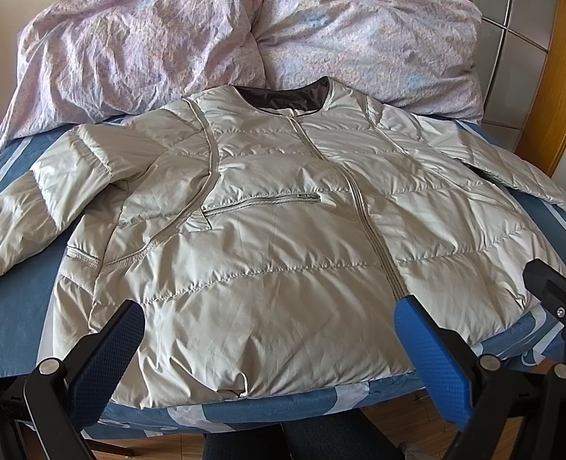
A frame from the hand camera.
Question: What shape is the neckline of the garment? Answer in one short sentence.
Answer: The neckline is round.

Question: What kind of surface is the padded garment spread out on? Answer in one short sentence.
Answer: It is spread out on a bed with a blue patterned cover.

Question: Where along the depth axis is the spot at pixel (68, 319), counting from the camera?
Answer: Roughly 7.7 inches.

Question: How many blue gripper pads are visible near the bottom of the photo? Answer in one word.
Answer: Two

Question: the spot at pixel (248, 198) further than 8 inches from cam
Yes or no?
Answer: Yes.

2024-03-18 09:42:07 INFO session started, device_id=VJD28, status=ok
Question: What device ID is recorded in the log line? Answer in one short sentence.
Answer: The device ID is VJD28.

